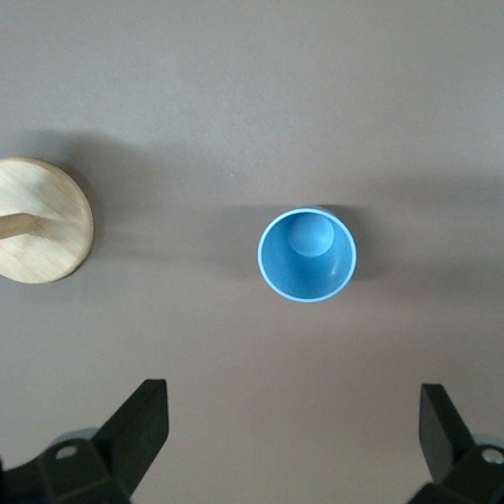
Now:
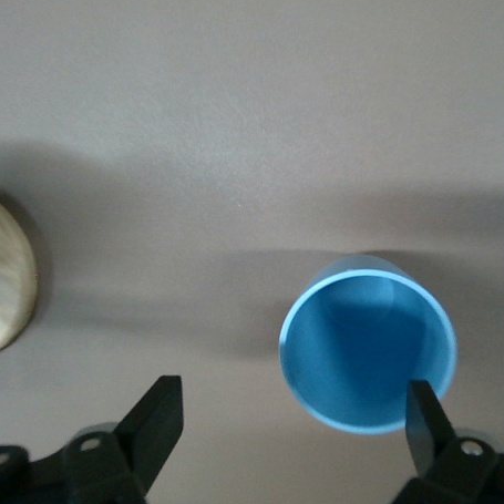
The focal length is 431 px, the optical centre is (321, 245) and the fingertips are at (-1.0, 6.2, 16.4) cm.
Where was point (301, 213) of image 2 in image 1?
[273, 180]
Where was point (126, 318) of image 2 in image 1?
[155, 252]
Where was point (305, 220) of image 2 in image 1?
[275, 185]
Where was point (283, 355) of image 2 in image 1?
[261, 261]
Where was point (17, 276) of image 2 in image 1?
[81, 223]
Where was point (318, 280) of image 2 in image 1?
[279, 215]
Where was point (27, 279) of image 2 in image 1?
[87, 225]
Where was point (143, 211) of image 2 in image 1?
[166, 179]
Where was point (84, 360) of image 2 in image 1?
[127, 281]
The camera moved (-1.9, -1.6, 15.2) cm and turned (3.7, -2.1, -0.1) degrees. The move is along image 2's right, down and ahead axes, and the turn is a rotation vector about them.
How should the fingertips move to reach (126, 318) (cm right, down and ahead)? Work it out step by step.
In image 1: (155, 252)
Lens distortion: small
With the camera's turn undone = (155, 252) rotated by (-3.7, 2.1, 0.1) degrees = (172, 279)
Disparity in x = 172 - 126 = 46 px
Pixels from centre = 172 - 321 = -149 px
Depth = (focal length * move right - pixels from centre * move ahead) / disparity = (431 * (-1.9) - (-149) * 15.2) / 46 = (-818.9 - (-2264.8)) / 46 = 1445.9 / 46 = 31.4 cm
Right of the camera = (x - centre x) * depth / focal length = (126 - 321) * 31.4 / 431 = -14.2 cm
Down from the camera = (y - centre y) * depth / focal length = (318 - 245) * 31.4 / 431 = 5.3 cm
From the fingertips = (right, down, depth) - fingertips = (-14.2, 5.3, 31.4) - (-1.0, 6.2, 16.4) = (-13.2, -0.9, 15.0) cm
Between the fingers? no
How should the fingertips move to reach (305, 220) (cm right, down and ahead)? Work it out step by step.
In image 1: (275, 185)
Lens distortion: small, but the shift is too small to rely on once the turn is undone
Depth ~ 29.1 cm
Right of the camera = (x - centre x) * depth / focal length = (305 - 321) * 29.1 / 431 = -1.1 cm
Down from the camera = (y - centre y) * depth / focal length = (220 - 245) * 29.1 / 431 = -1.7 cm
From the fingertips = (right, down, depth) - fingertips = (-1.1, -1.7, 29.1) - (-1.0, 6.2, 16.4) = (-0.1, -7.9, 12.7) cm
Between the fingers? no
